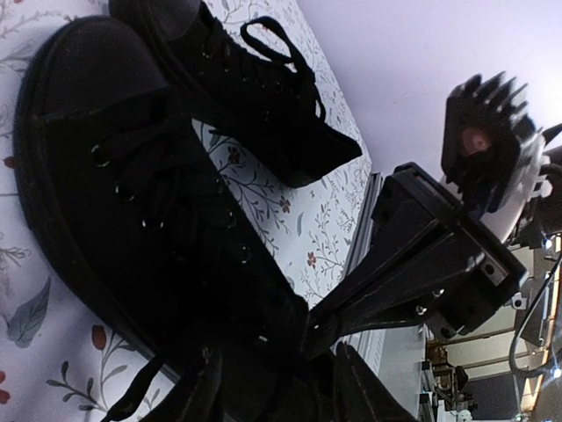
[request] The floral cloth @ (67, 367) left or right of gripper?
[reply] left
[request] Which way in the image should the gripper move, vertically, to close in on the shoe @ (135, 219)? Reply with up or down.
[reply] up
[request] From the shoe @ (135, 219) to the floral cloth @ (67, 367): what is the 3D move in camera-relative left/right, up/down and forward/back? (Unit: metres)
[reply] 0.033 to the left / 0.061 down / 0.014 back
